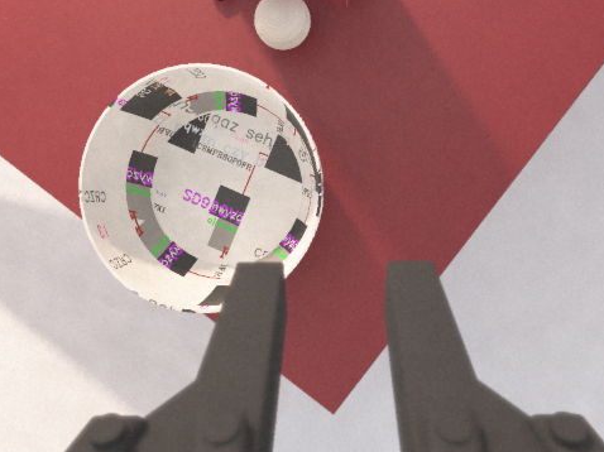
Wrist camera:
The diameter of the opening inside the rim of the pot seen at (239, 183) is 19.7cm.
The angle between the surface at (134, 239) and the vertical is 21 degrees.
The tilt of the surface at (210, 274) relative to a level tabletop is 57 degrees.
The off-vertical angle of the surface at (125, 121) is 10 degrees.
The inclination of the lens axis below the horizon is 80 degrees.
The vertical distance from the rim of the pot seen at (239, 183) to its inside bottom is 8.0cm.
